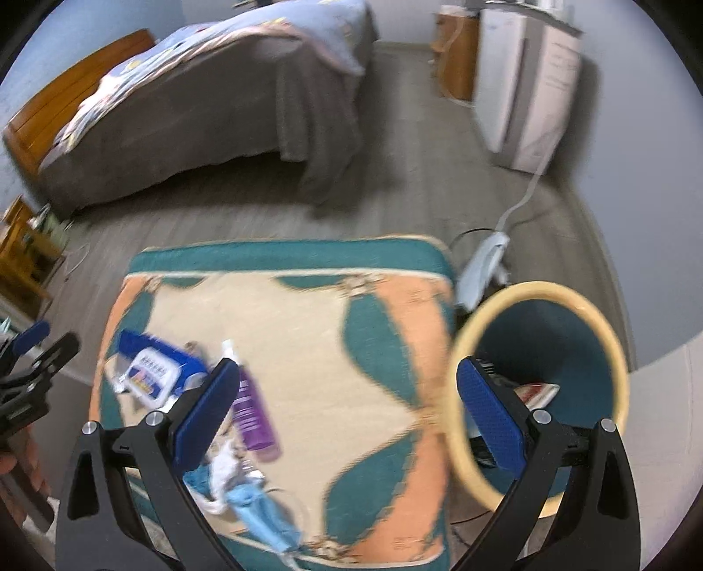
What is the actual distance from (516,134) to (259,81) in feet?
2.522

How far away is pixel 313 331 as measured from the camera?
291 millimetres

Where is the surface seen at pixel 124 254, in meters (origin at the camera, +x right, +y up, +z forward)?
(-0.830, 0.122, 0.746)

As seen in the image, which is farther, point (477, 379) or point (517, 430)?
point (477, 379)

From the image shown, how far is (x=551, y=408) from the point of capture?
12.17 inches

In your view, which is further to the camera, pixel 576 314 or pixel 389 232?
pixel 389 232

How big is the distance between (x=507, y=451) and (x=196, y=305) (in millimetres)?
369

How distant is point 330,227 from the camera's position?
0.680 m

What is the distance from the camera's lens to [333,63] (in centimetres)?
48.6

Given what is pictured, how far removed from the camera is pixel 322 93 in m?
0.534

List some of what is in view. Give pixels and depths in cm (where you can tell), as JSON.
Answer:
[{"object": "teal wastebasket", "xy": [615, 352]}, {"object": "purple bottle", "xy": [253, 413], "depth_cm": 23.1}, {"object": "power strip", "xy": [483, 264], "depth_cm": 49.4}]

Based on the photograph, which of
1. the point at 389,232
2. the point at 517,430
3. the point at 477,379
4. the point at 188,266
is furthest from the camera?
the point at 389,232

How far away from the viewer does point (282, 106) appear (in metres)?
0.497

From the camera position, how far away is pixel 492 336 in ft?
0.974

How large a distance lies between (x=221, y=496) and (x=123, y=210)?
4.242ft

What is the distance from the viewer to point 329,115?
59.4 cm

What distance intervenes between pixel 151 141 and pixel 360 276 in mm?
879

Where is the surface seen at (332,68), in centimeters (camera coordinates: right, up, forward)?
(-3.7, 54.1, 50.6)
